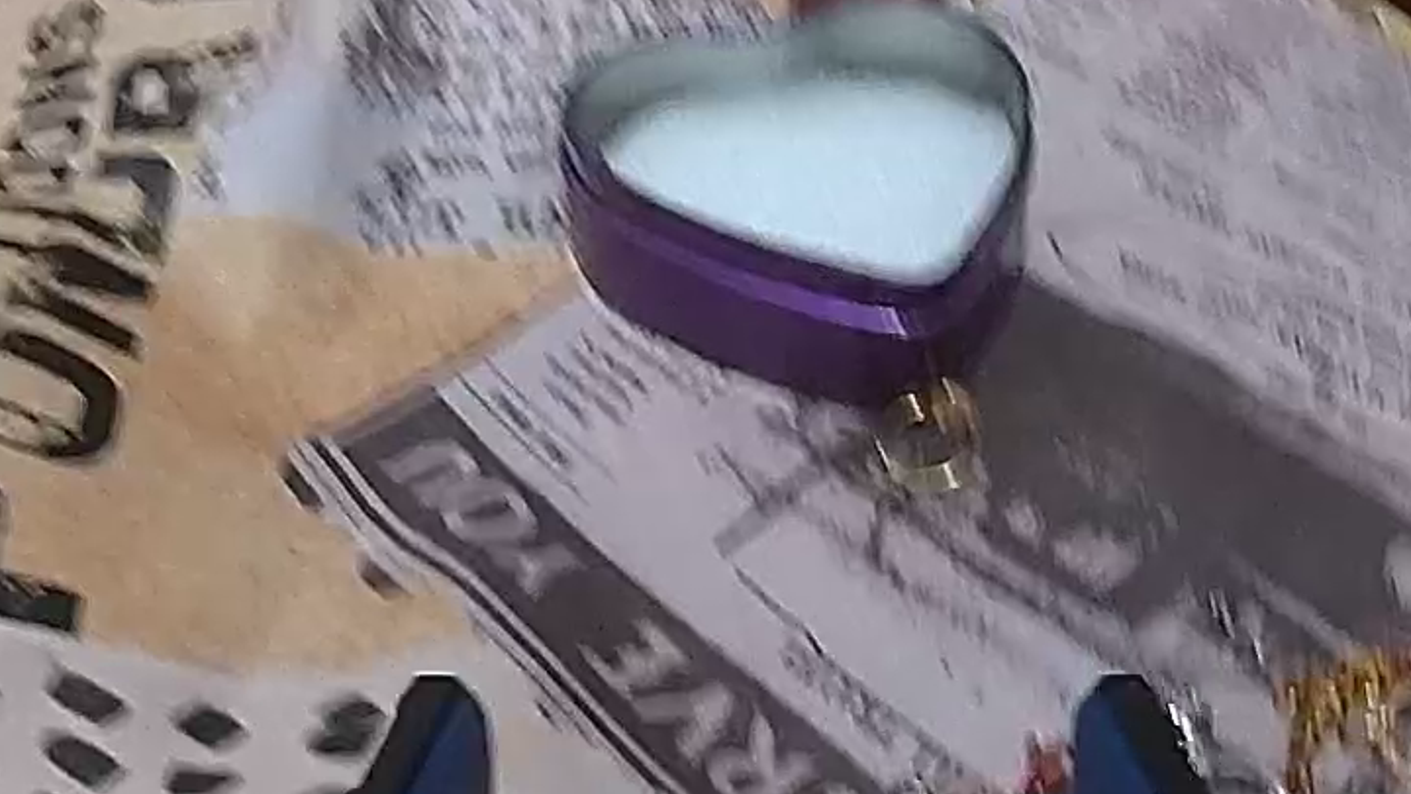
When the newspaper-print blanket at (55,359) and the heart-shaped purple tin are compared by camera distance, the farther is the heart-shaped purple tin.
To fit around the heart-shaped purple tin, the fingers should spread 0.090 meters.
